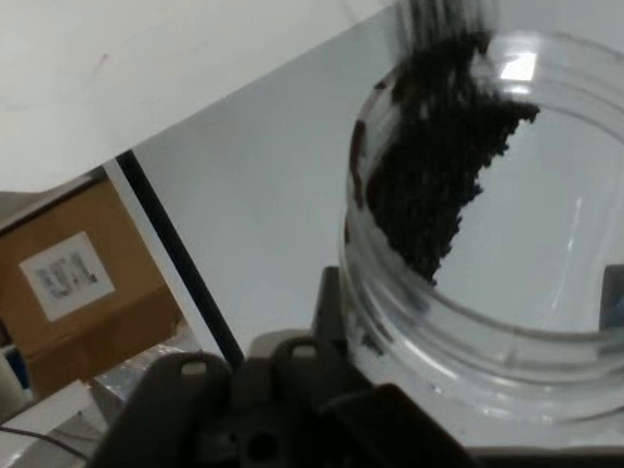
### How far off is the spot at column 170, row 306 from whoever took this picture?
About 121 cm

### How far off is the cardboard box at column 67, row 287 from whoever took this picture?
About 123 cm

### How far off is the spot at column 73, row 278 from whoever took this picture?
About 123 cm

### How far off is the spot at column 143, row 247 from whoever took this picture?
About 122 cm

